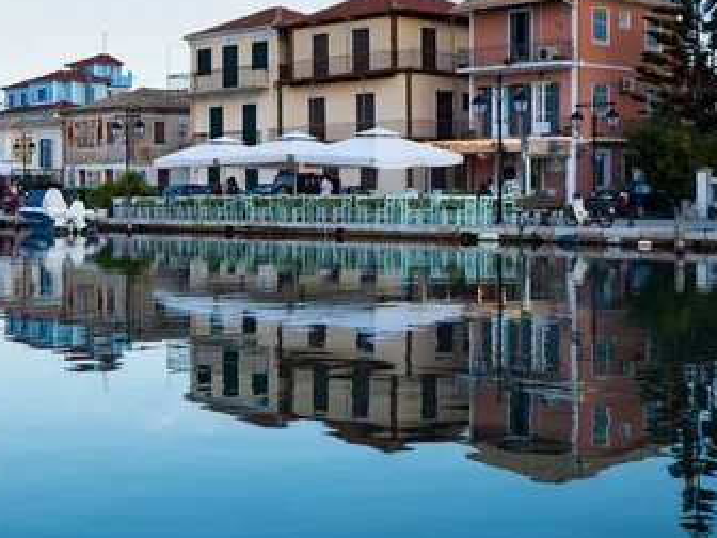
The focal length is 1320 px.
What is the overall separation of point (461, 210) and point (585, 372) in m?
26.0

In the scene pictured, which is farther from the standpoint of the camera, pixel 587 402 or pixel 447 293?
pixel 447 293

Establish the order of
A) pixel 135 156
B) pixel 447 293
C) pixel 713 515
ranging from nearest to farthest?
pixel 713 515
pixel 447 293
pixel 135 156

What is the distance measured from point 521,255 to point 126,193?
23363 millimetres

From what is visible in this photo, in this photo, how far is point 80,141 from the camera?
67.4 meters

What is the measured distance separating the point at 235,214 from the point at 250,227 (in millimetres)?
1638

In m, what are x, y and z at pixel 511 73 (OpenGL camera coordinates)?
(5.75, 7.38, -50.22)

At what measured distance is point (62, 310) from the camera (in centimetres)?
1748

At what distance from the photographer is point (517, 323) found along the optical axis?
616 inches

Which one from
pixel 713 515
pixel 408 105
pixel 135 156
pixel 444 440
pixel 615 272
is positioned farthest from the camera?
pixel 135 156

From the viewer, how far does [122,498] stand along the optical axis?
7.24m

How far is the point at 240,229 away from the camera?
42704 mm

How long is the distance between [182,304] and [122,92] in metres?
52.8

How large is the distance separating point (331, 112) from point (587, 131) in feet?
37.1

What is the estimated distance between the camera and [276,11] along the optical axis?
57.9 metres

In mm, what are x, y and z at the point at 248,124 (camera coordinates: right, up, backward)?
(-4851, 6363, -58200)

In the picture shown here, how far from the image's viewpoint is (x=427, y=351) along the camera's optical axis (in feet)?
42.6

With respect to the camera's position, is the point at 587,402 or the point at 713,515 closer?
the point at 713,515

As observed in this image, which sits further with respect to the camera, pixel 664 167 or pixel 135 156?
pixel 135 156

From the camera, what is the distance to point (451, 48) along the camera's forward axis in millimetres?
53776

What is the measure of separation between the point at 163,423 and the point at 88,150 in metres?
59.2

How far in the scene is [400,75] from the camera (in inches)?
2045

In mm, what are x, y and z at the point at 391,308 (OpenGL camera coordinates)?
(427, -512, -17356)
